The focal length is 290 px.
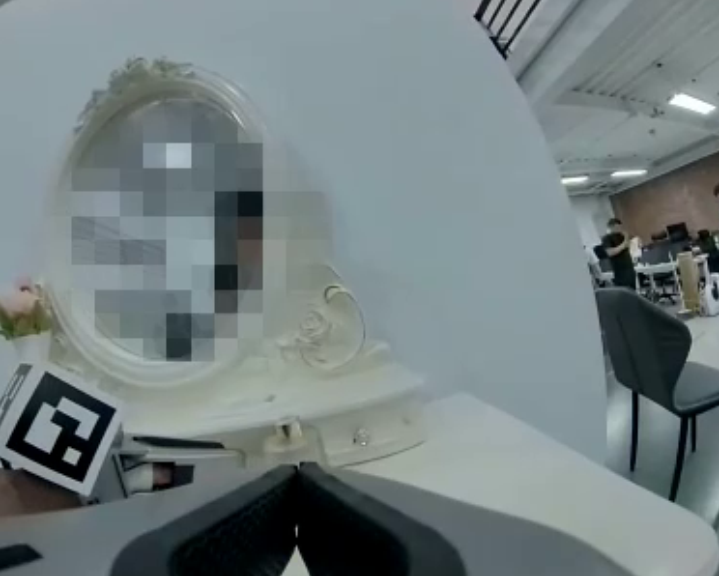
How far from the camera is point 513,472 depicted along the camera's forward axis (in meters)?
0.257

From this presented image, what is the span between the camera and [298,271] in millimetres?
458

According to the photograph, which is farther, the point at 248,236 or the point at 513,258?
the point at 513,258

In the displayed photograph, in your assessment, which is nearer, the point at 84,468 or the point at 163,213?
the point at 84,468

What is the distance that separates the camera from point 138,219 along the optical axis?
45.3cm

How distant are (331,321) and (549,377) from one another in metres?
0.490

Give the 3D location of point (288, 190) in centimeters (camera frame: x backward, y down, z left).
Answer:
(-47.1, -16.5, 11.3)

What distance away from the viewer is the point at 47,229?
0.394 metres

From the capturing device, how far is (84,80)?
43.8 cm

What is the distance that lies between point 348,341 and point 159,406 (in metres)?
0.353

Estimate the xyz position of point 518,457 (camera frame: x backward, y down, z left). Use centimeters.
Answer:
(-28.1, 17.8, -18.2)

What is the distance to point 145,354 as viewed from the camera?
0.423m

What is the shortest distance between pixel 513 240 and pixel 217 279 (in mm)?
578

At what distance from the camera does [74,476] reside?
0.313ft

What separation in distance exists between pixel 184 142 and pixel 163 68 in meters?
0.181

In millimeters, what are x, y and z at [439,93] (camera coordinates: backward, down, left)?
(-599, -425, -188)

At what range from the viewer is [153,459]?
5.72 inches

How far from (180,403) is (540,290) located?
2.397 feet

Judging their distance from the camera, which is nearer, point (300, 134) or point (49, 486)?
point (49, 486)

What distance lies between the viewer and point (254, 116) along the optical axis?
47.8 cm

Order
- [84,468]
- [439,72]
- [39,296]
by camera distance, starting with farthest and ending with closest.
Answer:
1. [439,72]
2. [39,296]
3. [84,468]

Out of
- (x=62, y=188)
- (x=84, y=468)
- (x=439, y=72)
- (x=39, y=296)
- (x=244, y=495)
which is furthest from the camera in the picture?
(x=439, y=72)

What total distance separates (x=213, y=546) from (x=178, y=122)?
2.200 feet
